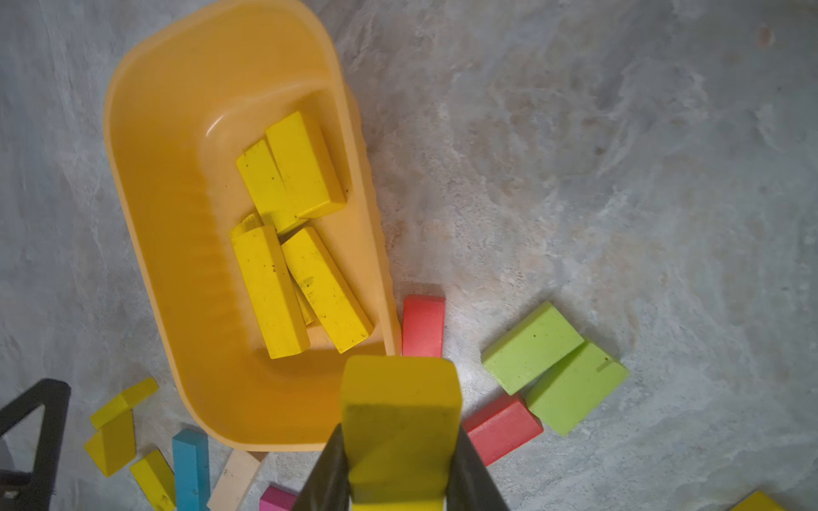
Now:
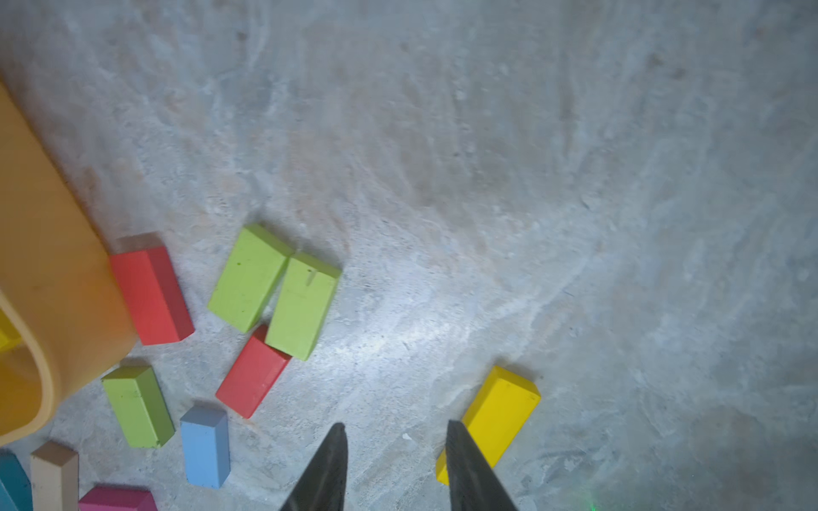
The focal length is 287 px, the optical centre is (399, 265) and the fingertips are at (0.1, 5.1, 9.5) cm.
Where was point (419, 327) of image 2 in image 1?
[682, 431]
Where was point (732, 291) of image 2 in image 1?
out of view
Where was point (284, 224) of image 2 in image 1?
[574, 307]
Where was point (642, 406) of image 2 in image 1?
out of view
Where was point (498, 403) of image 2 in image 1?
out of view
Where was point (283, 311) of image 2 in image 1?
[561, 386]
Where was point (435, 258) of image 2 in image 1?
[726, 373]
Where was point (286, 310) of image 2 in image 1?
[565, 386]
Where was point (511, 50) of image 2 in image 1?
out of view
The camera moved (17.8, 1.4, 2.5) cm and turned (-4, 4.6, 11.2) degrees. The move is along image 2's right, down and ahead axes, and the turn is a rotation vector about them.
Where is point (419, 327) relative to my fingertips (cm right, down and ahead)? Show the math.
Match in image 1: (682, 431)
Lens distortion: small
With the camera's turn undone = (682, 431) rotated by (4, -4.6, -11.2) degrees = (654, 345)
Shift in x = 654 − 419 = 235 px
Pixels from centre = 654 − 399 = 255 px
Depth = (focal length × move right − pixels from centre × move ahead) ÷ shift = (287 × 17.8 − 255 × 2.5) ÷ 235 = (5108.6 − 637.5) ÷ 235 = 4471.1 ÷ 235 = 19.0 cm
Right of the camera ≈ 1.3 cm
Down from the camera ≈ 3.8 cm
Offset = (right, down, depth) − fingertips = (1.3, 3.8, 19.0) − (0.1, 5.1, 9.5) = (1.2, -1.3, 9.5) cm
Between the fingers? no
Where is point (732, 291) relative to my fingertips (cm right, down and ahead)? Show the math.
Match in image 1: out of view, so can't triangulate
Depth by eye ≈ 16.1 cm
Right of the camera ≈ 18.8 cm
Down from the camera ≈ 1.3 cm
Offset = (right, down, depth) − fingertips = (18.8, 1.3, 16.1) − (0.1, 5.1, 9.5) = (18.7, -3.8, 6.6) cm
Between the fingers? no
